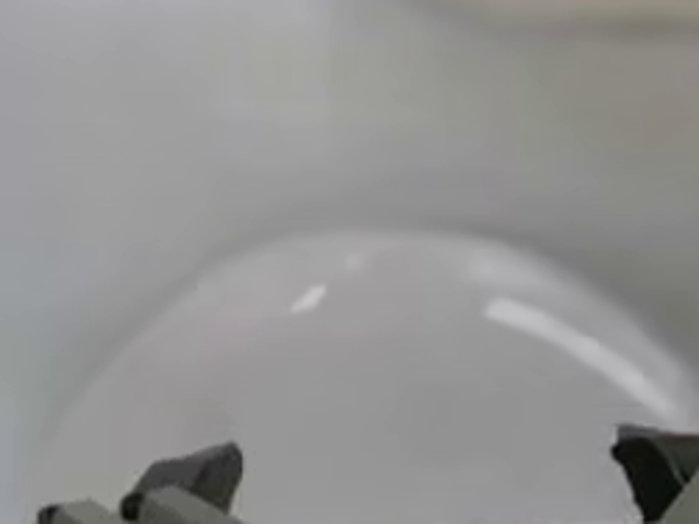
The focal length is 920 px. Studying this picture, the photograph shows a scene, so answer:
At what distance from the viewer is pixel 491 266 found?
398 millimetres

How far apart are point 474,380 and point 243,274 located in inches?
4.34

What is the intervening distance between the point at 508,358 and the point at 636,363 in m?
0.055

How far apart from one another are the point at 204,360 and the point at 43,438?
0.082 m

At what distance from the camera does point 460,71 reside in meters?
0.428

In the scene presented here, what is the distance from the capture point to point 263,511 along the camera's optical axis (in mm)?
404

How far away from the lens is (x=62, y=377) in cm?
41.4

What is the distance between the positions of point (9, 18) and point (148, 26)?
6.5 cm

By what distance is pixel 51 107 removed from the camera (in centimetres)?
42.7

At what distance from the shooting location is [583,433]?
15.66 inches

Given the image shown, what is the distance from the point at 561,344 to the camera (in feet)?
1.304

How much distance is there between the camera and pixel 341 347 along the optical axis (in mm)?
401

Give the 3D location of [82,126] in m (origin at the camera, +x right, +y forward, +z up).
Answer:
(-0.123, 0.426, 0.062)

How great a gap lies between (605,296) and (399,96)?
0.131 m

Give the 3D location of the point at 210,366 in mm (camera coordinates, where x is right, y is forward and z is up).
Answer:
(-60, 401, -45)

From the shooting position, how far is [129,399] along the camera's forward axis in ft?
1.302

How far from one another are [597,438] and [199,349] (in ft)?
0.580

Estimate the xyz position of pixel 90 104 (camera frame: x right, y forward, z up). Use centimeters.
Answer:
(-11.9, 42.7, 7.3)
